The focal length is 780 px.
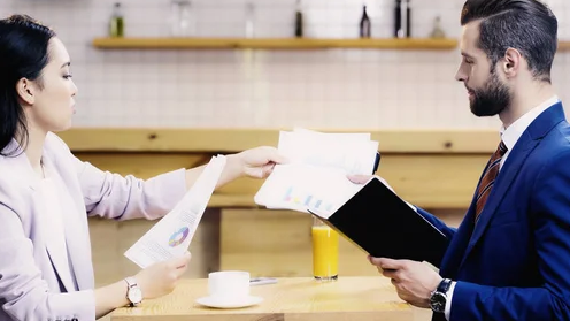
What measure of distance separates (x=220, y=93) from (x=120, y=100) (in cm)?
65

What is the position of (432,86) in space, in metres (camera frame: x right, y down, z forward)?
(0.95, -0.47, 5.00)

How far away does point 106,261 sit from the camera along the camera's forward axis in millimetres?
3111

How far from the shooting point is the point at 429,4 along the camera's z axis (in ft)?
16.4

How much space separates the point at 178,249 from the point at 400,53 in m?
3.56

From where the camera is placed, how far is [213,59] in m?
5.01

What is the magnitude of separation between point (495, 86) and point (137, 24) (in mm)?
3713

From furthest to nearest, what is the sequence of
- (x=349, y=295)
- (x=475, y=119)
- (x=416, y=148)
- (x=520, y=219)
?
(x=475, y=119) → (x=416, y=148) → (x=349, y=295) → (x=520, y=219)

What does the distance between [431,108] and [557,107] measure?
345cm

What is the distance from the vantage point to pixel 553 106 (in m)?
1.60

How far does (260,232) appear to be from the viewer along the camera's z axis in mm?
3093

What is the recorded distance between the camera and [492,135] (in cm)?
305

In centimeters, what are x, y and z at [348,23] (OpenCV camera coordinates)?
(41, -87, 500)

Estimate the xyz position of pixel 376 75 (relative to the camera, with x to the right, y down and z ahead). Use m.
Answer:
(0.59, -0.55, 5.02)

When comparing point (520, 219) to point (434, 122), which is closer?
point (520, 219)

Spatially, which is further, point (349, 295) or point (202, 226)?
point (202, 226)

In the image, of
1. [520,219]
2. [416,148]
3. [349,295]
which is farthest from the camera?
[416,148]

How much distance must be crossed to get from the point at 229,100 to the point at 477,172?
7.48ft

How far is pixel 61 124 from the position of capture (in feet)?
6.04

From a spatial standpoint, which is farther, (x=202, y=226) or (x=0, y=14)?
(x=0, y=14)

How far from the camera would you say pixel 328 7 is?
4.99 meters

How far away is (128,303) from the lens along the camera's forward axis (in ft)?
5.43

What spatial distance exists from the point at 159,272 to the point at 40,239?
28 cm
